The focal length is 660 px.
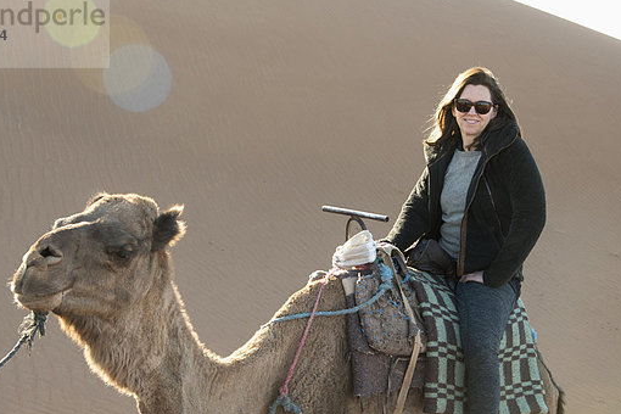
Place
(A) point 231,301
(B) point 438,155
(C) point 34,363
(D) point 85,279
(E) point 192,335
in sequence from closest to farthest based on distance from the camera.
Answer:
(D) point 85,279, (E) point 192,335, (B) point 438,155, (C) point 34,363, (A) point 231,301

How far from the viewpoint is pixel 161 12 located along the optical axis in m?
21.1

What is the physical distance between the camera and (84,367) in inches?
314

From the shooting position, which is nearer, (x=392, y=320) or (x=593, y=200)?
(x=392, y=320)

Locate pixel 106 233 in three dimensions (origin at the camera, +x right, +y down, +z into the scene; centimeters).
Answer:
(-76, 10, 246)

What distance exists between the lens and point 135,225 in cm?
260

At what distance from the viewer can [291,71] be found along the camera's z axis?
66.4 ft

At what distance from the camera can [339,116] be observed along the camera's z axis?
18.7 m

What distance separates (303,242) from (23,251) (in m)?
5.03

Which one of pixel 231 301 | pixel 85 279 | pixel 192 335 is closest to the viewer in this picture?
pixel 85 279

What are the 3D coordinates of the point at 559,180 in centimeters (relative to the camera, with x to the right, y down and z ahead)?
(642, -67, 1736)

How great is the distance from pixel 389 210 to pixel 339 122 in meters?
4.52

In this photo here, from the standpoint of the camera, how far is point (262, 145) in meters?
16.5

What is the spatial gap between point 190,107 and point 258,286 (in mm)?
7785

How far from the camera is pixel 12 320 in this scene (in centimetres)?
855

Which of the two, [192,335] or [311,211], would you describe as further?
[311,211]

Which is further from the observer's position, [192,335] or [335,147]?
[335,147]

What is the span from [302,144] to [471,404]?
1418 cm

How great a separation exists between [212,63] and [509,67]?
31.5 feet

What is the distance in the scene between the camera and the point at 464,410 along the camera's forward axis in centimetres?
330

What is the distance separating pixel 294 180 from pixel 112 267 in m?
13.0

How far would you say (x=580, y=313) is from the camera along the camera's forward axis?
11.5m

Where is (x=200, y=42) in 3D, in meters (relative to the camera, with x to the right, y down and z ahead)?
(-3.36, -5.03, 20.28)
